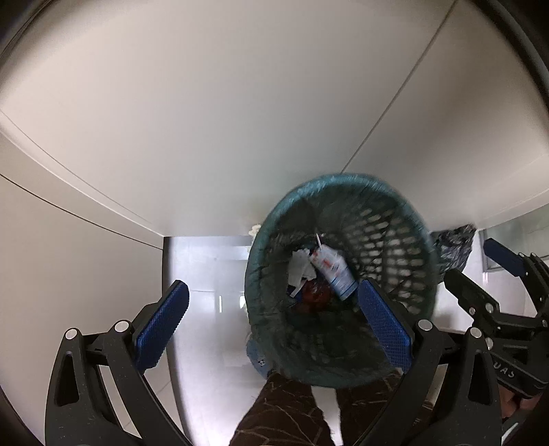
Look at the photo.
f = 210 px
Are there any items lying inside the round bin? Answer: Yes, there are.
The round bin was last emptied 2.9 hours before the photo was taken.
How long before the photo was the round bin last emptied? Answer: It was last emptied 2.9 hours before the photo.
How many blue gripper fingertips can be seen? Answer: There are two blue gripper fingertips.
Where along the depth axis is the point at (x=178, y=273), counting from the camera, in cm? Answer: approximately 71.1 centimeters
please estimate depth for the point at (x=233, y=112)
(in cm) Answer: approximately 15.6 centimeters
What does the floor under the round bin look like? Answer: The floor is pale, close to white.
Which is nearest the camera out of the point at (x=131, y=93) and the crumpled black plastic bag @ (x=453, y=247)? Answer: the point at (x=131, y=93)
